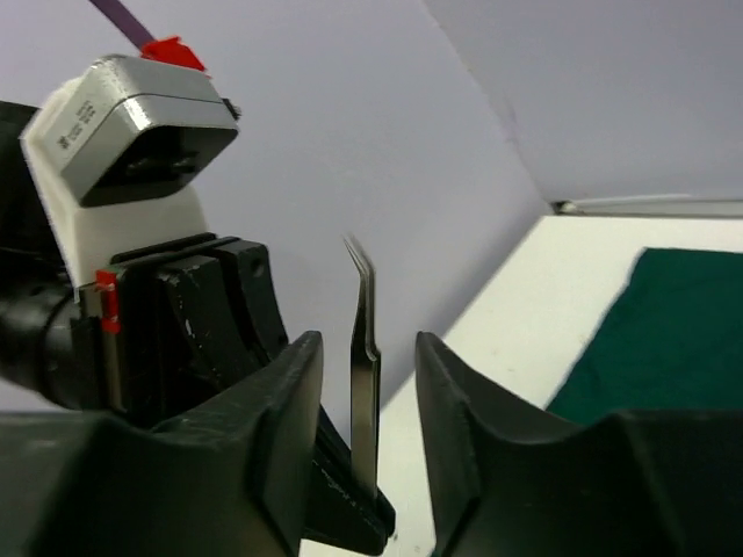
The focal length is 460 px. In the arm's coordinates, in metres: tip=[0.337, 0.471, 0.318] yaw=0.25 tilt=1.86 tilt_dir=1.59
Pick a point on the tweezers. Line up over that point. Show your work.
Tweezers: pixel (363, 418)
Spot straight below the gripper: (360, 334)
Error right in the picture ≈ -0.017 m
Error up in the picture ≈ -0.009 m
Picture right, in the arm's axes = (cos(yaw), sin(yaw)) = (cos(0.25), sin(0.25)) = (0.969, 0.247)
Picture up, in the arm's axes = (-sin(yaw), cos(yaw)) = (-0.247, 0.969)
Move = error right × picture right + error up × picture up = -0.017 × (0.969, 0.247) + (-0.009) × (-0.247, 0.969) = (-0.014, -0.013) m
Goal = tip + move = (0.337, 0.471) + (-0.014, -0.013) = (0.323, 0.458) m
Distance to move = √((-0.014)² + (-0.013)²) = 0.019 m
Lined up already (within 0.02 m)? 0.019 < 0.02, so yes
